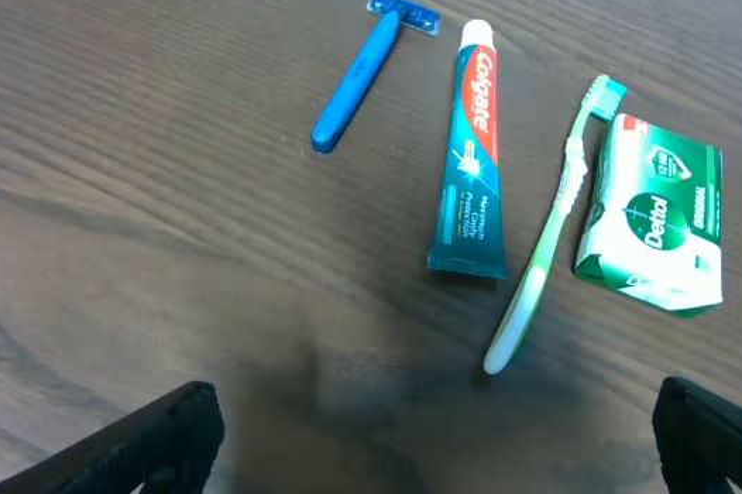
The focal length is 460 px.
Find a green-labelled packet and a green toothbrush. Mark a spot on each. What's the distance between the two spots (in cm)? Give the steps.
Green-labelled packet: pixel (651, 244), depth ≈ 18.7 cm
Green toothbrush: pixel (607, 91), depth ≈ 25.4 cm
Offset across the image ≈ 8.5 cm
Depth offset = 25.4 - 18.7 = 6.7 cm
Distance = √(offset across the image² + depth offset²) = √(8.5² + 6.7²) = 10.8 cm
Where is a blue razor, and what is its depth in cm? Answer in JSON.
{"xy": [399, 11], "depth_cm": 25.6}
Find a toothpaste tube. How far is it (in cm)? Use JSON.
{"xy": [469, 244], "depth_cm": 19.5}
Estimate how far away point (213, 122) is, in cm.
21.4
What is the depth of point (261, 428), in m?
0.159
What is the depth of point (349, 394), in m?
0.169
